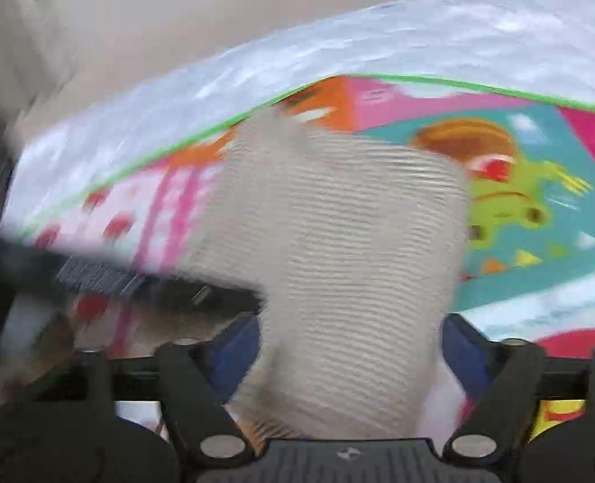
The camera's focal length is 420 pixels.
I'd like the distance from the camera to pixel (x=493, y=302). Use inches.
9.1 inches
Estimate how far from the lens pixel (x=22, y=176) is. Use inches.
21.4 inches
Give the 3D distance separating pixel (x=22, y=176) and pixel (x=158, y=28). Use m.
0.992 meters
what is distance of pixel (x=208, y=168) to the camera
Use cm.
40.4 centimeters
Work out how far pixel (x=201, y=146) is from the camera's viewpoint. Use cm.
43.5 centimeters
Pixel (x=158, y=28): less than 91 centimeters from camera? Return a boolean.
false
